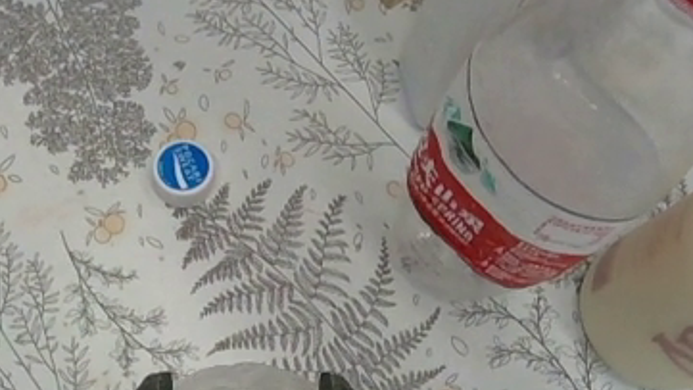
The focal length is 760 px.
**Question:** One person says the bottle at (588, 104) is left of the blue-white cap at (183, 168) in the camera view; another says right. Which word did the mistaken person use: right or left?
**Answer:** left

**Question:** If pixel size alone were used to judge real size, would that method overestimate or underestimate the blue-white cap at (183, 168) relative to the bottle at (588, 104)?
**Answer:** underestimate

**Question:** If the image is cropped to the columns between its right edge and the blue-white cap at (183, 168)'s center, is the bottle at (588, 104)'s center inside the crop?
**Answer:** yes

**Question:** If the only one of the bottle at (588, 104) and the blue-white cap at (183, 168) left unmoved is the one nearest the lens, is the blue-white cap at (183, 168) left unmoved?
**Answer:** no

